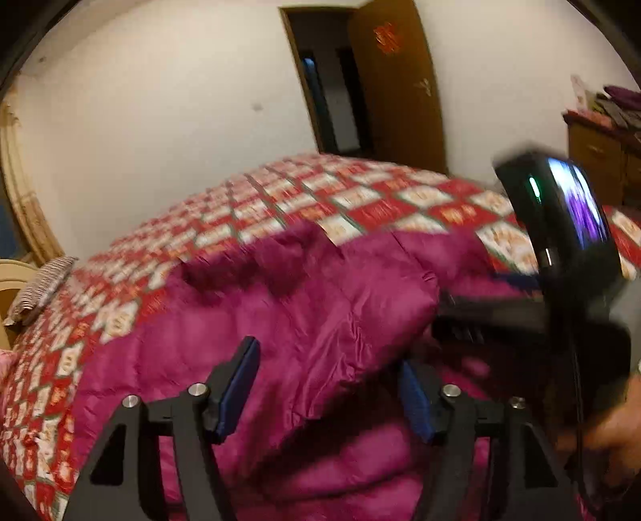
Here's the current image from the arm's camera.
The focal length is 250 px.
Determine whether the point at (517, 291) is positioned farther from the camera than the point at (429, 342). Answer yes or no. Yes
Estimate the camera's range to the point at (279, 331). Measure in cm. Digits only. 19.6
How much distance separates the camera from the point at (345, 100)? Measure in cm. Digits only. 328.4
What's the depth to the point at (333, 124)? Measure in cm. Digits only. 343.1
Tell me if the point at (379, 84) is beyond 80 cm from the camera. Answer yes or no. Yes
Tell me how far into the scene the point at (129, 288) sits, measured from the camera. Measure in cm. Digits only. 41.3
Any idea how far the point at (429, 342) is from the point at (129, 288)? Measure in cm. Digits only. 55.2
